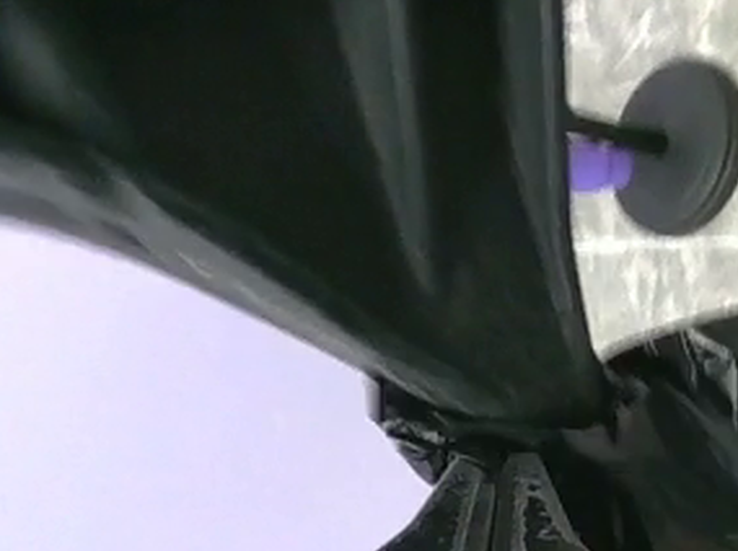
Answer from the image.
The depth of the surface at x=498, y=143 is 139 mm.
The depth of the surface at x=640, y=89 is 661 mm.
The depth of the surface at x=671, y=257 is 636 mm.
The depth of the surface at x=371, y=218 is 131 mm.
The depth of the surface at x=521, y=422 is 142 mm.
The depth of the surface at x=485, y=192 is 139 mm.
